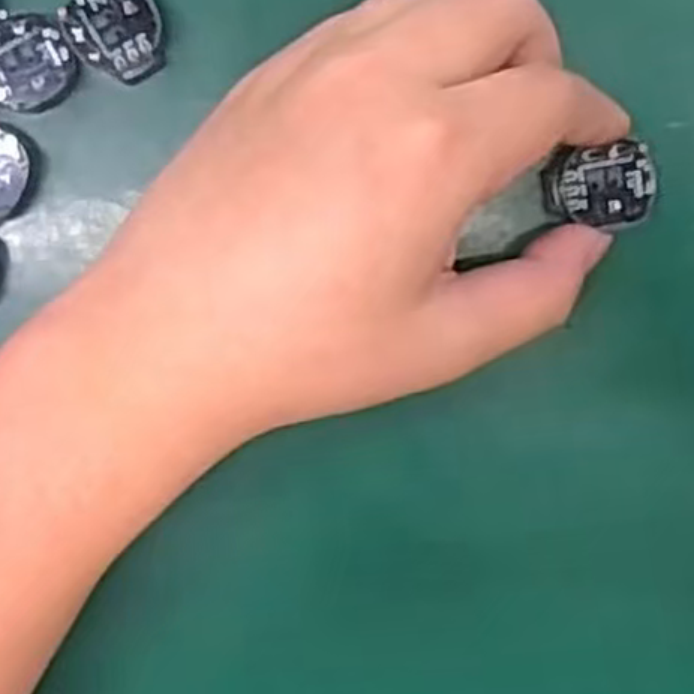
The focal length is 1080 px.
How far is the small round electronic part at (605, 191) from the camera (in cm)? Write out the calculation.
Edges: (540, 185), (658, 185)
True span ~ 3.3 cm
Span in pixels = 658 - 540 = 118 px
Depth = focal length * true span / span in pixels = 1080 * 3.3 / 118 = 30.2 cm
